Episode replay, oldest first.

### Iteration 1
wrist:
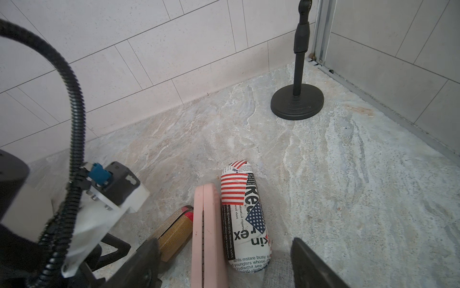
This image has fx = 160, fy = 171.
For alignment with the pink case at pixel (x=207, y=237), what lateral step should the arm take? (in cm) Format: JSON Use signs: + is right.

{"right_cm": -2.0}

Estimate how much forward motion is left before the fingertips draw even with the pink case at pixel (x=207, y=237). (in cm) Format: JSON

{"answer_cm": 6.9}


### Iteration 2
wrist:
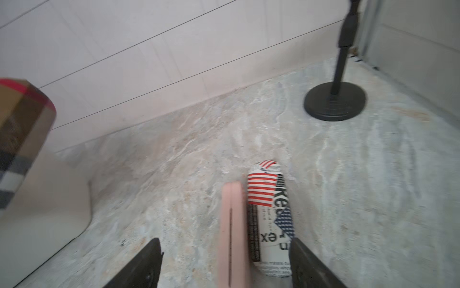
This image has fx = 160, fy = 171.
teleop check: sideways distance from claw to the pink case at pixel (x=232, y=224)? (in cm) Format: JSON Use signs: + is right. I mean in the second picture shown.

{"right_cm": 1.1}


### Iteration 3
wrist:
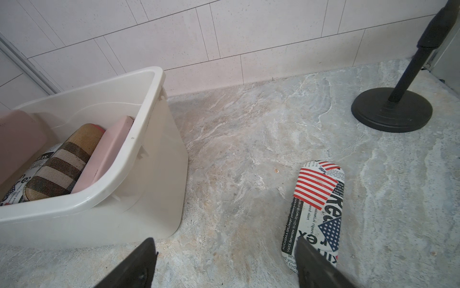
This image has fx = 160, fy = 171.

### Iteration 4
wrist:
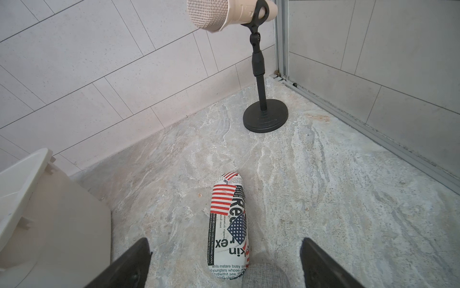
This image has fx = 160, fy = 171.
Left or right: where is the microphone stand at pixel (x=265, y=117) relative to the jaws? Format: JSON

{"answer": "right"}

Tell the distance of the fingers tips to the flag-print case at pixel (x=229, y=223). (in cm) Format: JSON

{"answer_cm": 15.9}


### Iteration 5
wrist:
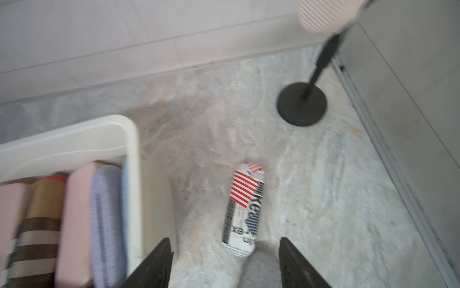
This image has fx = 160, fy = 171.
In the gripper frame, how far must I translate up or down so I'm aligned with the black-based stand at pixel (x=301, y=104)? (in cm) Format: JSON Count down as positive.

{"down_cm": -1.3}

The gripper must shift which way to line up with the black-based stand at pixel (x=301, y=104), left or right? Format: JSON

{"answer": "right"}

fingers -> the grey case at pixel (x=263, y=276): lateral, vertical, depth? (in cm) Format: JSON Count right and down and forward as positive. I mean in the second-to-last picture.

{"right_cm": 5.1, "down_cm": 13.1, "forward_cm": 5.4}

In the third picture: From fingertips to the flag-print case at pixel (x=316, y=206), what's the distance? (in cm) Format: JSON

{"answer_cm": 17.2}

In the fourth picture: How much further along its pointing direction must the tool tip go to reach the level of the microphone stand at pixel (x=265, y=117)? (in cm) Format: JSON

{"answer_cm": 33.3}

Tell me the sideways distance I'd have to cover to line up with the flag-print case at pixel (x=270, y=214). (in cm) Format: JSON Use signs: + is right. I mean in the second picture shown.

{"right_cm": 6.6}

